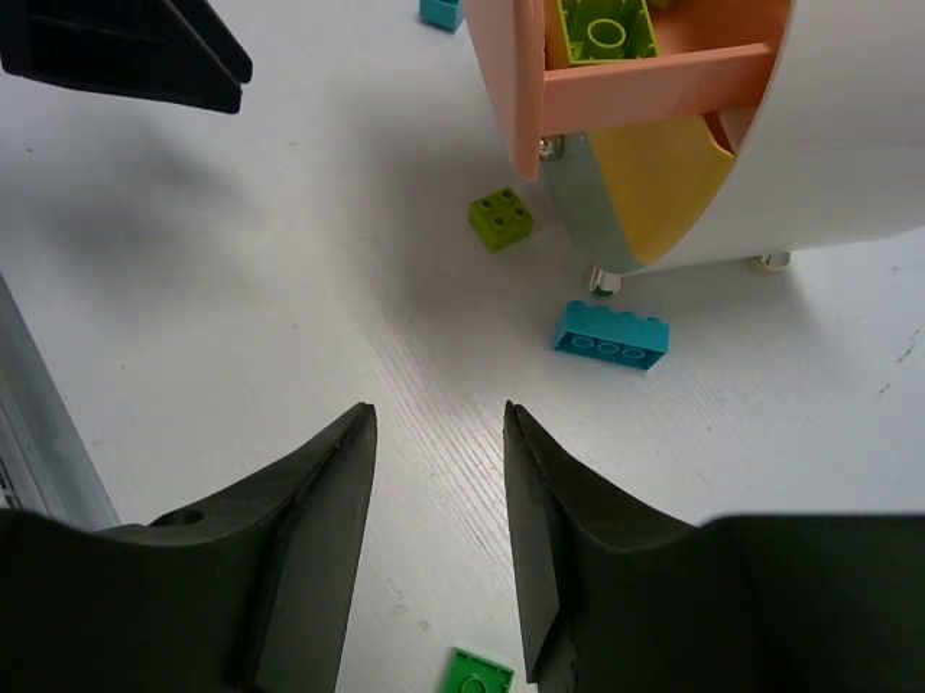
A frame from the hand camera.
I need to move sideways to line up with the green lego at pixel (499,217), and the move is 2.9 cm to the right.
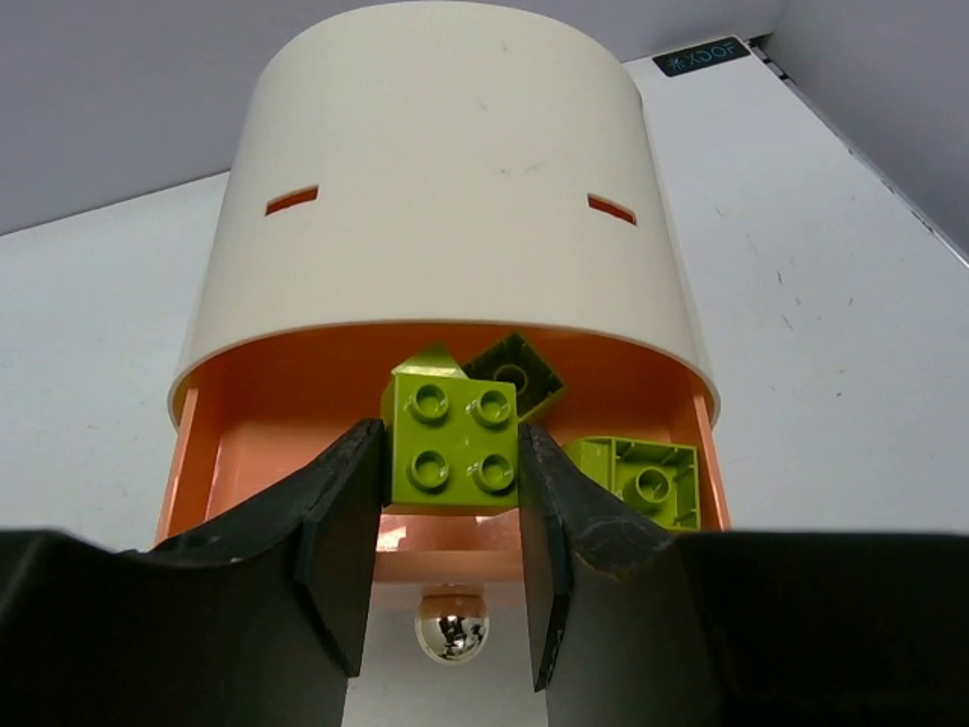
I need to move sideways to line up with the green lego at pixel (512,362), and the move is 2.0 cm to the right.
